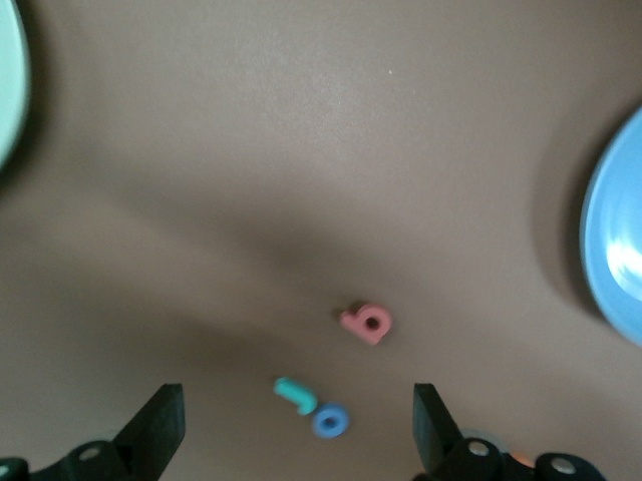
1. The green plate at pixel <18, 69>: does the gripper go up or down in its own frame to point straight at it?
It's up in the gripper's frame.
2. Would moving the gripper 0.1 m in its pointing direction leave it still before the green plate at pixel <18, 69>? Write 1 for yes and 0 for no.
0
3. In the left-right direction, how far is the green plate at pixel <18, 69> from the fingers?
6.1 in left, roughly.
